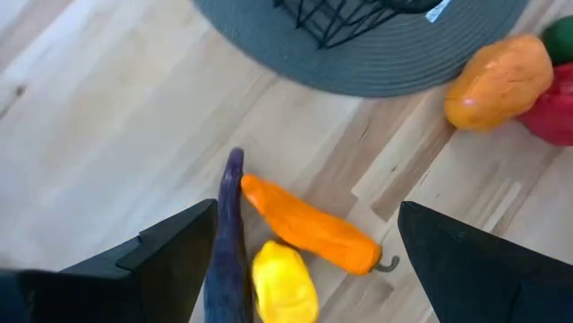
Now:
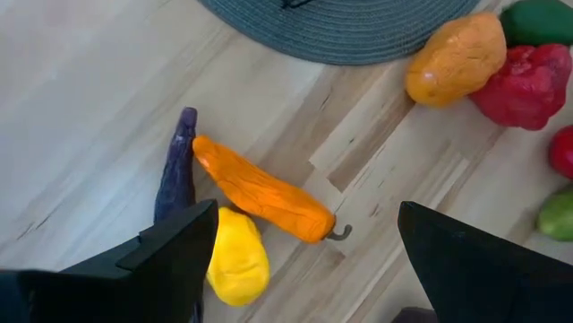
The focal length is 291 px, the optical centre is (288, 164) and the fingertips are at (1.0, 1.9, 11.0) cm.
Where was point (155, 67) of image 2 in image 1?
[206, 112]
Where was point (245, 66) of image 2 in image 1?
[286, 106]
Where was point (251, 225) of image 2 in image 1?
[298, 258]
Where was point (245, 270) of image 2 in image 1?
[295, 304]
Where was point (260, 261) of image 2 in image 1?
[309, 295]
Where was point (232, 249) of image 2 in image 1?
[281, 283]
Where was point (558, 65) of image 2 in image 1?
out of view
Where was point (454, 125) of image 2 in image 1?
[501, 148]
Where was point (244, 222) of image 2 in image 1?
[291, 255]
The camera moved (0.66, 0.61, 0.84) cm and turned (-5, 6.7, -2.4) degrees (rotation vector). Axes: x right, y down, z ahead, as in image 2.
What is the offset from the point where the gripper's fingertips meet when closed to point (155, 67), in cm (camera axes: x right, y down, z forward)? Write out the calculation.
Match in image 1: (206, 112)
Lens distortion: small
Corrected for the turn = (206, 112) rotated by (5, -6.7, 2.4) degrees = (169, 78)
Parallax in x = 169 - 155 = 14 px
Pixels from centre = 169 - 288 = -119 px
Depth = (focal length × move right - pixels from centre × move ahead) / parallax = (291 × 0.66 - (-119) × 0.84) / 14 = (192.06 - (-99.96)) / 14 = 292.02 / 14 = 20.9 cm
Right of the camera = (x - centre x) × depth / focal length = (155 - 288) × 20.9 / 291 = -9.6 cm
Down from the camera = (y - centre y) × depth / focal length = (67 - 164) × 20.9 / 291 = -7.0 cm
From the fingertips = (right, down, depth) - fingertips = (-9.6, -7.0, 20.9) - (1.0, 1.9, 11.0) = (-10.6, -8.9, 9.9) cm
Would closing now pinch that exact spot? no
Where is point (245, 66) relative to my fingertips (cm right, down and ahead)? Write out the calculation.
Match in image 1: (286, 106)
Lens distortion: small, but the parallax is too slight for a reliable depth
Depth by eye ≈ 22.6 cm
Right of the camera = (x - centre x) × depth / focal length = (245 - 288) × 22.6 / 291 = -3.3 cm
Down from the camera = (y - centre y) × depth / focal length = (66 - 164) × 22.6 / 291 = -7.6 cm
From the fingertips = (right, down, depth) - fingertips = (-3.3, -7.6, 22.6) - (1.0, 1.9, 11.0) = (-4.3, -9.5, 11.6) cm
Would closing now pinch that exact spot? no
